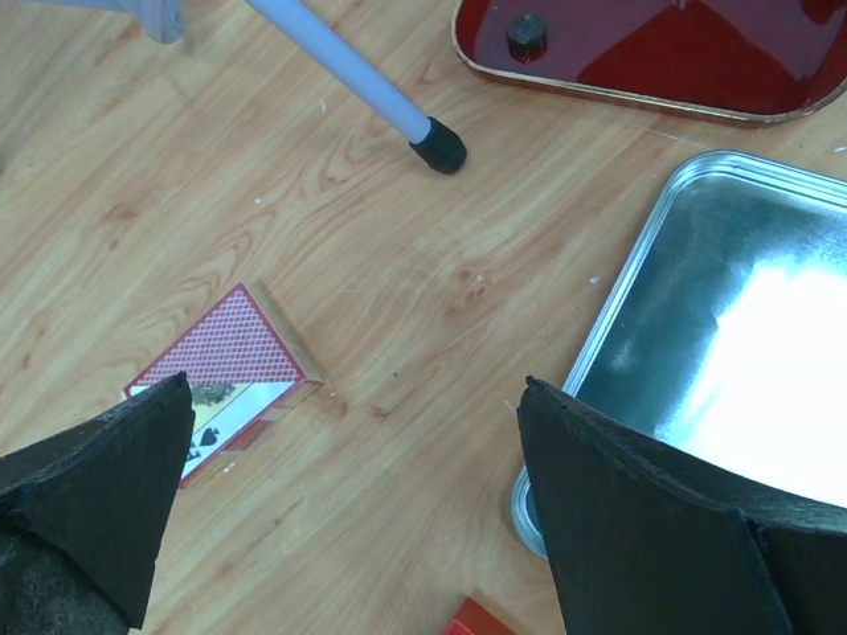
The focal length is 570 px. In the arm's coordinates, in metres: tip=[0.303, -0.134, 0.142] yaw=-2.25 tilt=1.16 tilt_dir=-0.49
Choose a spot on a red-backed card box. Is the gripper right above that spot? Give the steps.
Red-backed card box: at (242, 357)
Where the gripper would land: (458, 420)
Error right in the image: about -0.103 m
Error up in the image: about 0.030 m
Image right, in the arm's axes = (cos(yaw), sin(yaw)) = (cos(-2.25), sin(-2.25)) = (-0.628, -0.778)
Image up, in the arm's axes = (-sin(yaw), cos(yaw)) = (0.778, -0.628)
Move = error right * image right + error up * image up = -0.103 * (-0.628, -0.778) + 0.030 * (0.778, -0.628) = (0.088, 0.061) m
New position = tip + move = (0.303, -0.134) + (0.088, 0.061) = (0.391, -0.073) m
Distance to move = sqrt(0.088^2 + 0.061^2) = 0.107 m
Lined up (within 0.02 m)? 0.107 >= 0.02, so no
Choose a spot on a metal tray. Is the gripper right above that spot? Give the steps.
Metal tray: at (744, 360)
Where the gripper would land: (458, 420)
Error right in the image: about 0.116 m
Error up in the image: about 0.022 m
Image right, in the arm's axes = (cos(yaw), sin(yaw)) = (cos(-2.25), sin(-2.25)) = (-0.628, -0.778)
Image up, in the arm's axes = (-sin(yaw), cos(yaw)) = (0.778, -0.628)
Move = error right * image right + error up * image up = 0.116 * (-0.628, -0.778) + 0.022 * (0.778, -0.628) = (-0.056, -0.104) m
New position = tip + move = (0.303, -0.134) + (-0.056, -0.104) = (0.247, -0.238) m
Distance to move = sqrt((-0.056)^2 + (-0.104)^2) = 0.118 m
Lined up (within 0.02 m)? 0.118 >= 0.02, so no
